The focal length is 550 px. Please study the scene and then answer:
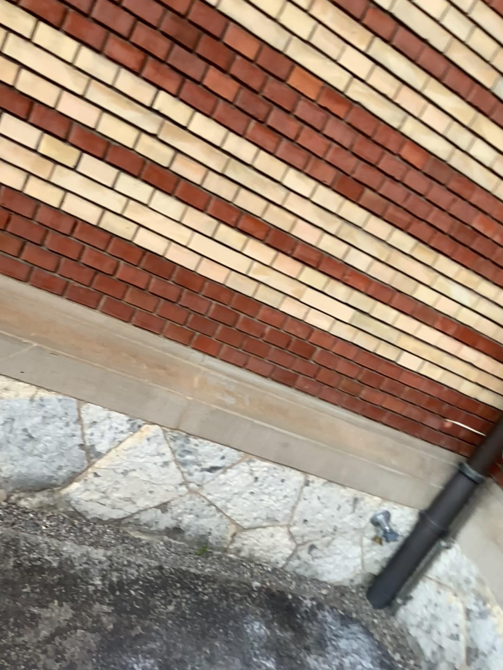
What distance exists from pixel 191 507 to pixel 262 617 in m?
0.53

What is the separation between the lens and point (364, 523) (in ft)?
8.69

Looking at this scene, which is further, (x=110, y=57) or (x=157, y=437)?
(x=157, y=437)

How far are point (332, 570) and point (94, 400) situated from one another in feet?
5.01

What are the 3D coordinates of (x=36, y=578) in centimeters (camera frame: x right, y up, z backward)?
(-74, -86, -190)

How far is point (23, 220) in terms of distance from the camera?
1.83m

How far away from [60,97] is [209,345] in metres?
1.01

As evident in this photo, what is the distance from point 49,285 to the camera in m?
1.94

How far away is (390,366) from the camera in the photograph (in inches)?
96.0

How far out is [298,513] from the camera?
253 cm

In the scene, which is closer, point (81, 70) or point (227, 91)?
point (81, 70)

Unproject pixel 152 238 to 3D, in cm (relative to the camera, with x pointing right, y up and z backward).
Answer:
(-35, 32, -195)

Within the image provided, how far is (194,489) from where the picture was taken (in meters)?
2.33

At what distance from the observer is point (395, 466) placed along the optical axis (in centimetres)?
257

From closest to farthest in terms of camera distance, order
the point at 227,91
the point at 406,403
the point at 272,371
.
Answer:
the point at 227,91 < the point at 272,371 < the point at 406,403

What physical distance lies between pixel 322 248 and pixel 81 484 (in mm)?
1324

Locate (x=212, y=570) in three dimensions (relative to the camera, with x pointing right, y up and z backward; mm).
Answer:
(-166, -1042, -2367)

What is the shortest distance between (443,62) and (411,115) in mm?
196

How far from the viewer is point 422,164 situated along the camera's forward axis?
2084 mm

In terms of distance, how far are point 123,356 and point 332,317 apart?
0.85 meters

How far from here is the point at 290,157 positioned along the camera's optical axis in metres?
1.95

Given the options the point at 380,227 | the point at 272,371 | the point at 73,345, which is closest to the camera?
the point at 73,345

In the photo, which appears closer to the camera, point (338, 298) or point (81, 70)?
point (81, 70)
